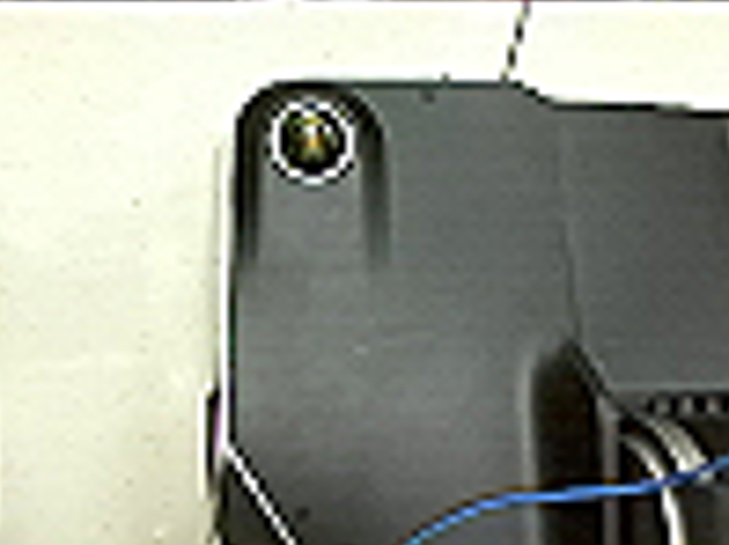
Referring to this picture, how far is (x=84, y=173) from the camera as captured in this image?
743mm

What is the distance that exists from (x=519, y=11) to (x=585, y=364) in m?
0.555

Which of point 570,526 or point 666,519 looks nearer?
point 666,519

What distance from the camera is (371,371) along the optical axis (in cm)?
42.1

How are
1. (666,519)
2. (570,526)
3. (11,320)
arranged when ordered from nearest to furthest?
(666,519) < (570,526) < (11,320)

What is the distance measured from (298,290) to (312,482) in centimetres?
11.9

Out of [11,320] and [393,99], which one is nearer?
[393,99]

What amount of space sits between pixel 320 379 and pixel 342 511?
8.1 centimetres

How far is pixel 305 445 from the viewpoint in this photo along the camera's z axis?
1.341 ft

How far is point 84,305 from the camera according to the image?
2.362 ft

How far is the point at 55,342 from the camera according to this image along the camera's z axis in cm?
71.3

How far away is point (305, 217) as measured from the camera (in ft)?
1.449

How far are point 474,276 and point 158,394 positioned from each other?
407 millimetres

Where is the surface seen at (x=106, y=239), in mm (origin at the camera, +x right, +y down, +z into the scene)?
(-265, -33, 734)

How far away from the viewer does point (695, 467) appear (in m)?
0.324

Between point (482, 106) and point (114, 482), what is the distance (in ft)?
1.704

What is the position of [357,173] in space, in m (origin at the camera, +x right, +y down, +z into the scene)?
(-0.004, -0.065, 0.449)

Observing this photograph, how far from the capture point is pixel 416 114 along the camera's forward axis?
46.6 centimetres

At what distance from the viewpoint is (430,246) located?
0.443 m

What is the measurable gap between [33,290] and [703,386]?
2.089 feet

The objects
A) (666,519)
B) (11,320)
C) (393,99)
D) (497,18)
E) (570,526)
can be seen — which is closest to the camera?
(666,519)

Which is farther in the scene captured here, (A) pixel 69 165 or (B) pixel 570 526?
(A) pixel 69 165

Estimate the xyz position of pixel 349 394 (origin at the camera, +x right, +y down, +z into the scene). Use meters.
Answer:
(-0.008, 0.076, 0.417)
